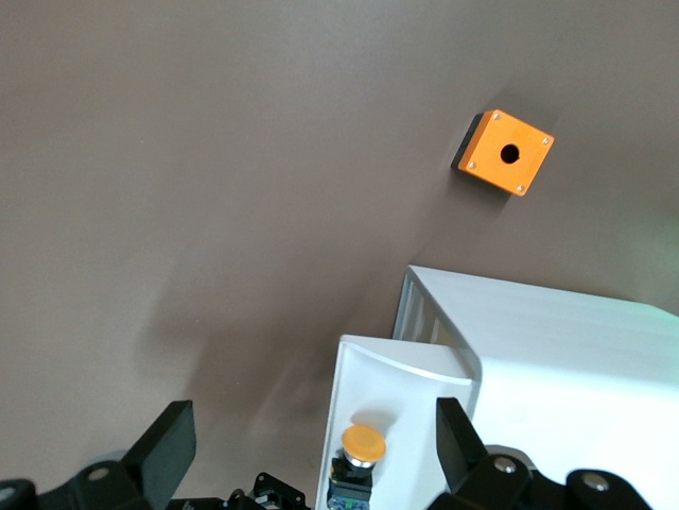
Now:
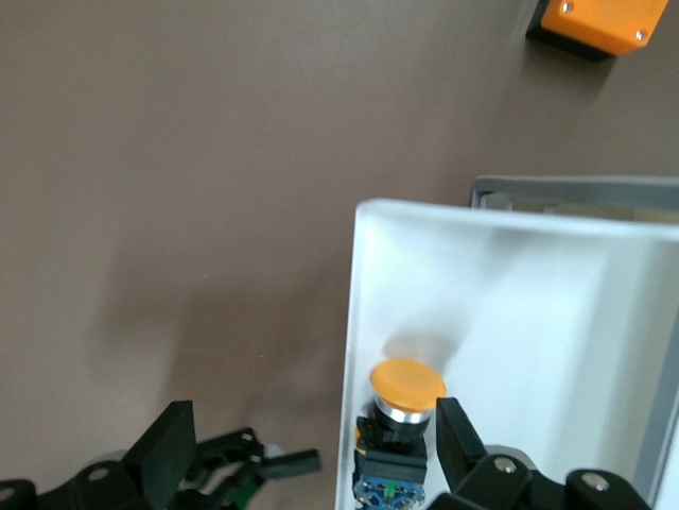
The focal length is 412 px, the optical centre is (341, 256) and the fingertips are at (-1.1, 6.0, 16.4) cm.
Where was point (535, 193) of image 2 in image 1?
[431, 305]
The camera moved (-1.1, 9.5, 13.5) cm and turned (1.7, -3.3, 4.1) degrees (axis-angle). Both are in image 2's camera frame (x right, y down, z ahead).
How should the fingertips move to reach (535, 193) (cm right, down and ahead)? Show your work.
Match in image 1: (431, 305)
Lens distortion: small
Corrected for the turn = (431, 305) rotated by (-1.7, 3.3, -4.1) degrees = (460, 311)
Disparity in y = 311 - 193 = 118 px
Pixels from centre = 311 - 256 = 55 px
Depth = (focal length · move down - pixels from centre · move ahead) / disparity = (412 · 9.5 - 55 · 13.5) / 118 = (3914 - 742.5) / 118 = 3171.5 / 118 = 26.9 cm
Right of the camera = (x - centre x) · depth / focal length = (535 - 341) · 26.9 / 412 = 12.7 cm
Down from the camera = (y - centre y) · depth / focal length = (193 - 256) · 26.9 / 412 = -4.1 cm
From the fingertips = (right, down, depth) - fingertips = (12.7, -4.1, 26.9) - (-1.1, 6.0, 16.4) = (13.8, -10.1, 10.5) cm
Between the fingers? no
